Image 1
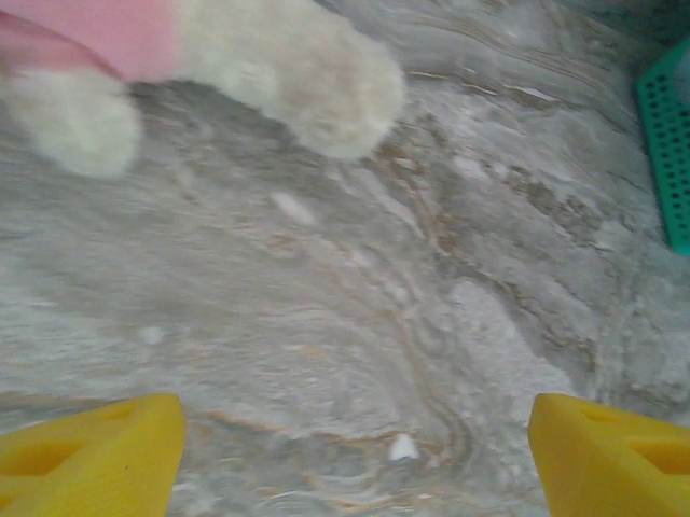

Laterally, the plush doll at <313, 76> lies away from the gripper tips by 0.021m left.
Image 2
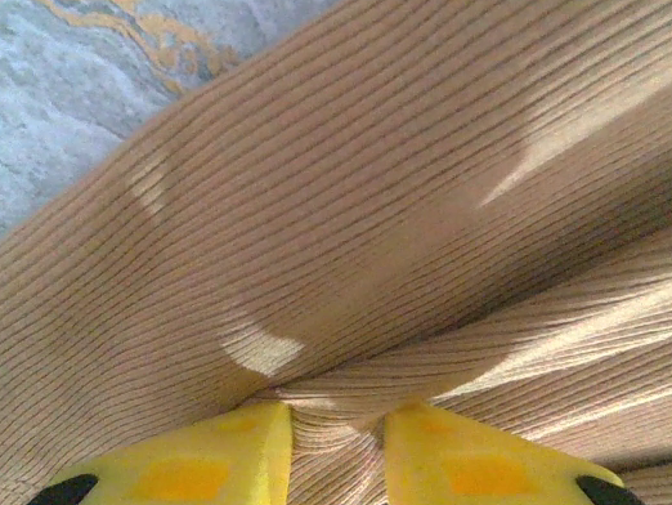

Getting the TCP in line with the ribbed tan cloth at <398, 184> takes 0.008m right and 0.049m up.
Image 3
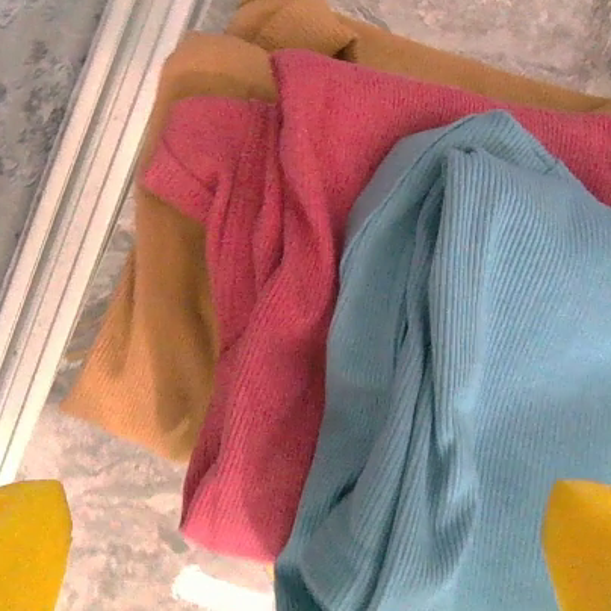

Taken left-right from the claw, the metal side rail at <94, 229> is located 0.095m left.
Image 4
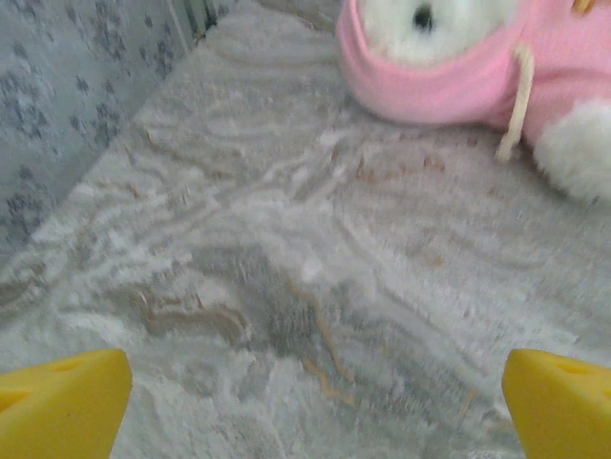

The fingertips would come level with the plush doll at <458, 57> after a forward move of 0.151m.
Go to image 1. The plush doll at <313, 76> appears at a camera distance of 0.206m.
